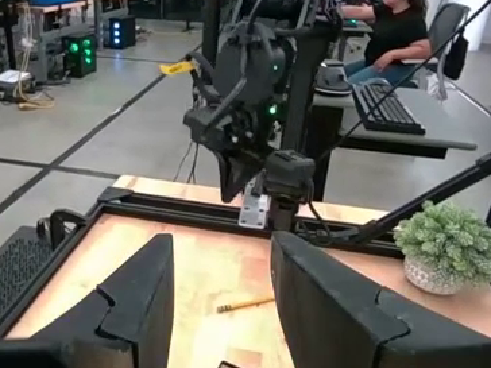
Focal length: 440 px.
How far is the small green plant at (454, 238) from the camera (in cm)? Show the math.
Real size ≈ 11.0 cm
Edge pixels: (438, 273), (469, 210)
Size in the image = sqrt((469 - 438)^2 + (273 - 210)^2) = 70 px
Distance from the camera = focal length * real size / size in the image = 440 * 11.0 / 70 = 69.1 cm
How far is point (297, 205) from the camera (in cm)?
82.4
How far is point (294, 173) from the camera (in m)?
0.503
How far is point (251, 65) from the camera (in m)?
0.444
